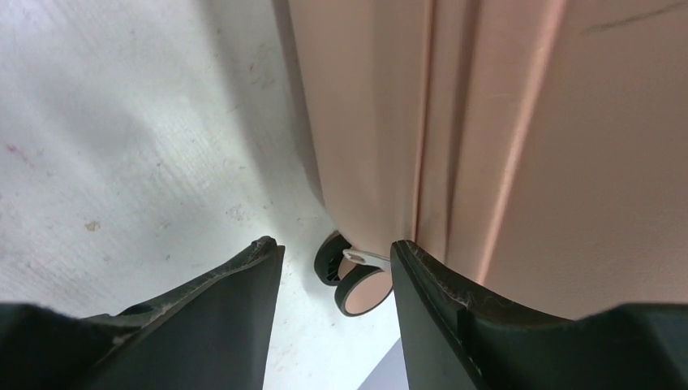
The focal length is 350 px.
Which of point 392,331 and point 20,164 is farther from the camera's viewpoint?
point 392,331

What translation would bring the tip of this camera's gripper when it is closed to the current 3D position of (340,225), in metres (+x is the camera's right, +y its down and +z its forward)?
(0.002, 0.000, 0.057)

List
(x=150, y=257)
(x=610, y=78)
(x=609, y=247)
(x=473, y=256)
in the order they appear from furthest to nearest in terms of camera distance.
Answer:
(x=150, y=257) > (x=473, y=256) > (x=609, y=247) > (x=610, y=78)

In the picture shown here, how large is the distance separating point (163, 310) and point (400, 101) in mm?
87

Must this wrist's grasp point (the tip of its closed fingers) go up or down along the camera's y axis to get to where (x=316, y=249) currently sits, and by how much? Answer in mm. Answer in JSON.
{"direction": "down", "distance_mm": 27}

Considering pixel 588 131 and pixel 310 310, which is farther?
pixel 310 310

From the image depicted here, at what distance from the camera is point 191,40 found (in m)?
0.15

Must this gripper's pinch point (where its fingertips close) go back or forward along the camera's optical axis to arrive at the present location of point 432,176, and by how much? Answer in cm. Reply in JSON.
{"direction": "back", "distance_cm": 3.1}

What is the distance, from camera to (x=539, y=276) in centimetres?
11.6

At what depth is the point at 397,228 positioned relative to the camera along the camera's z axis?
0.503 feet

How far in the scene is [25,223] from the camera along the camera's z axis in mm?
138

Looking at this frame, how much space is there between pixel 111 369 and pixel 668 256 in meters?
0.12

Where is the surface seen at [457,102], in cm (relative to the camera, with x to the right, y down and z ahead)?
(3.2, -2.5, 9.6)

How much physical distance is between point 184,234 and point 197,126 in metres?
0.06

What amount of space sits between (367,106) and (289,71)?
8.6 centimetres

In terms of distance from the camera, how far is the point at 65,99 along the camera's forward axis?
0.13m

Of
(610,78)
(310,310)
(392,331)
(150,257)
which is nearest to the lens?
(610,78)

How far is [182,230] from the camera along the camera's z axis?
0.629 feet

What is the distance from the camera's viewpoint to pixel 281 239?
0.835 ft

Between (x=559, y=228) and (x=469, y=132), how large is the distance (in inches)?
1.53

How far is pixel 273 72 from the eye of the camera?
0.19m

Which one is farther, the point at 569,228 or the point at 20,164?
the point at 20,164

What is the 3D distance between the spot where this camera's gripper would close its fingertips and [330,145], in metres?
0.05

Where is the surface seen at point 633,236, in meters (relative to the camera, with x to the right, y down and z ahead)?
(0.075, 0.011, 0.090)

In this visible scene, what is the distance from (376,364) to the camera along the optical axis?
543 millimetres

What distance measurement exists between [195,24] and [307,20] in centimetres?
5.4

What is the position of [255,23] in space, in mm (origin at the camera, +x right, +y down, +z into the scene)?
(-42, -83, 170)
